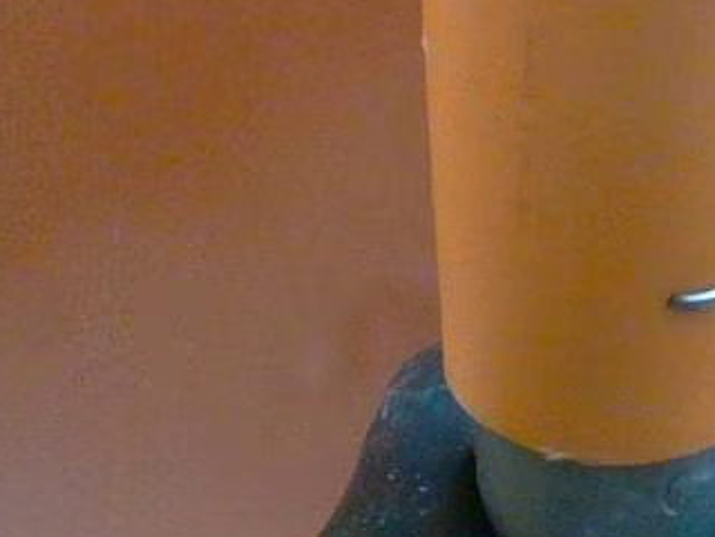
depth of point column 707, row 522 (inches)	2.5
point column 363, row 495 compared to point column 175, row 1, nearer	point column 363, row 495
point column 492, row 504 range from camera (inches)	2.6
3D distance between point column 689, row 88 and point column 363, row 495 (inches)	1.5
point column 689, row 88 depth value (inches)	2.1
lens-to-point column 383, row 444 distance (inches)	2.9
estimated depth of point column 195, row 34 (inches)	26.7
